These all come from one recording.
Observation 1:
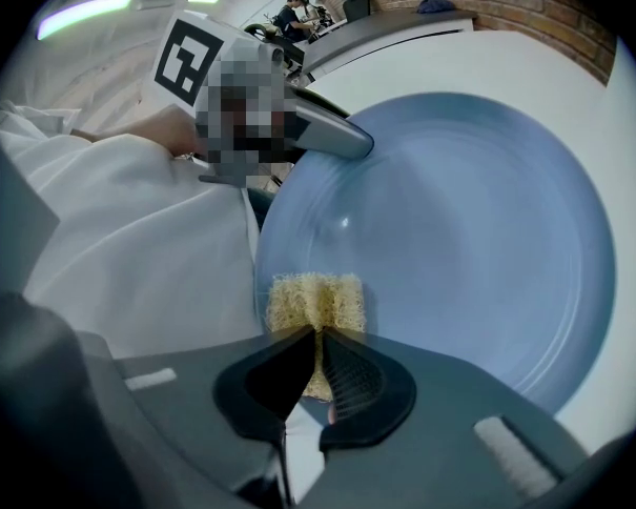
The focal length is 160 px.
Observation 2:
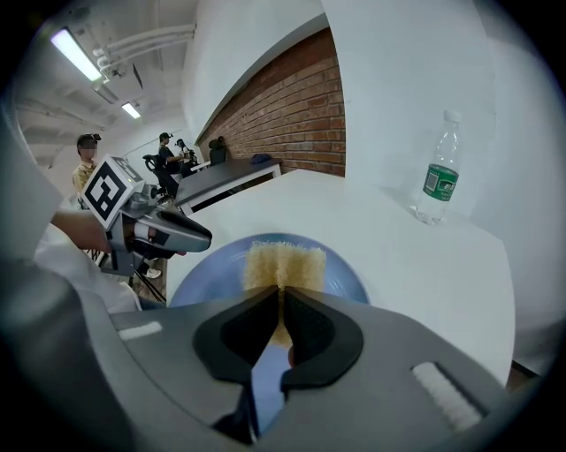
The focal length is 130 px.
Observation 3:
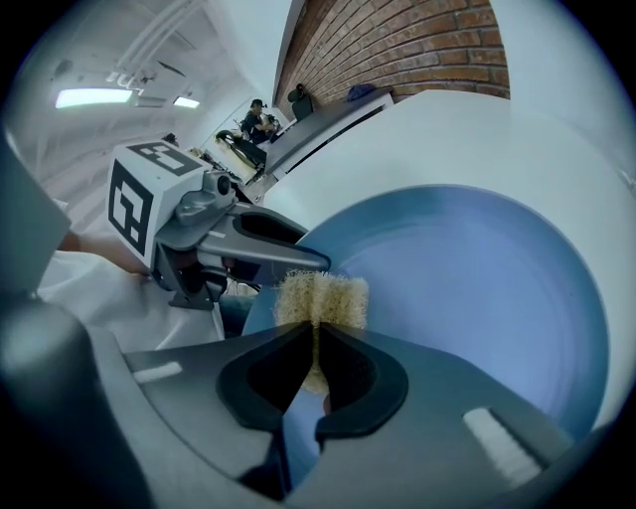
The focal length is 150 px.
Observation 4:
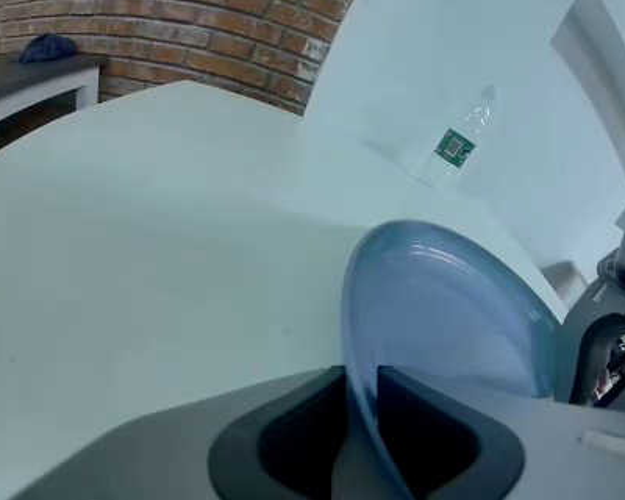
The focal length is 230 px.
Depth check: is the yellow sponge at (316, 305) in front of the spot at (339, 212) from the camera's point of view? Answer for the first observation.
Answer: Yes.
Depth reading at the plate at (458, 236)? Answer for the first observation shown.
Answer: 0.085 m.
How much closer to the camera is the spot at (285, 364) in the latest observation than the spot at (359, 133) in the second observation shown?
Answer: 0.229 m.
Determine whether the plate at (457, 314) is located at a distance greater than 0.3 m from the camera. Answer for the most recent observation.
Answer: No.
